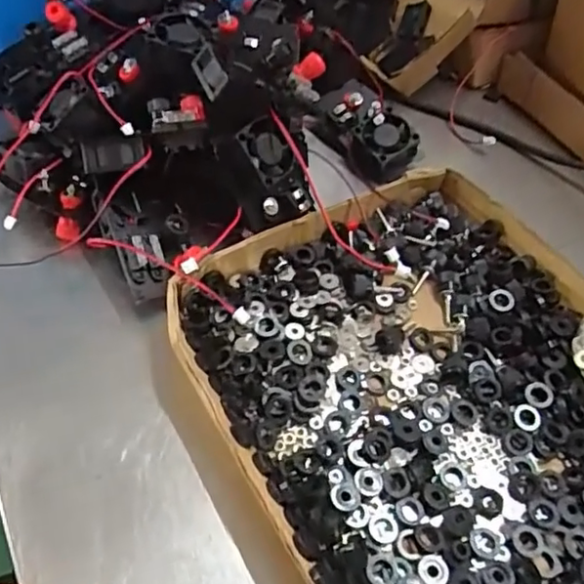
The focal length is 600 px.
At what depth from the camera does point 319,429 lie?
0.34 metres

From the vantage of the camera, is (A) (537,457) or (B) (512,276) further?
(B) (512,276)

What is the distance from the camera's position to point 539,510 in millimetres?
317

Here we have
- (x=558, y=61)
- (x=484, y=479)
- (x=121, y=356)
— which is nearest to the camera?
(x=484, y=479)

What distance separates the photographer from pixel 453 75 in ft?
1.81

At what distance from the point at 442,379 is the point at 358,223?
0.12 metres

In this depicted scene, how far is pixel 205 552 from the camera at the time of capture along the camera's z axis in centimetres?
29.9

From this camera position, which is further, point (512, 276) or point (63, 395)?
point (512, 276)

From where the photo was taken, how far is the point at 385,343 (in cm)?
36.5

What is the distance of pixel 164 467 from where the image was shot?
32.8 centimetres

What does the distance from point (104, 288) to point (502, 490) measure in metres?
0.27

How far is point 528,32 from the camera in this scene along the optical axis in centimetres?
52.5

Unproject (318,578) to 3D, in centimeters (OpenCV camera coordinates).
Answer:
(1.2, 12.9, 27.1)

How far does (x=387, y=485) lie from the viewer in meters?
0.31

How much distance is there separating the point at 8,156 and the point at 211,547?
291mm

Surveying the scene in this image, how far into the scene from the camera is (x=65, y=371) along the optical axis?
361 mm

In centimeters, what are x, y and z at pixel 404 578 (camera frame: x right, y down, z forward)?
(5.4, 13.6, 28.8)

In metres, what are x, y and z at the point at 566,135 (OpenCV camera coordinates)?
(0.228, -0.130, 0.501)

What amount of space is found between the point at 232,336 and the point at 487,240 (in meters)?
0.19

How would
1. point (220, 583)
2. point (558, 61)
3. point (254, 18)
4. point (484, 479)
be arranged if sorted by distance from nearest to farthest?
point (220, 583)
point (484, 479)
point (254, 18)
point (558, 61)

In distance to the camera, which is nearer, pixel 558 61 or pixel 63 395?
pixel 63 395

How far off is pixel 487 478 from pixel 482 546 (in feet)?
0.12

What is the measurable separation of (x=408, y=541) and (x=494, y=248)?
0.20 metres
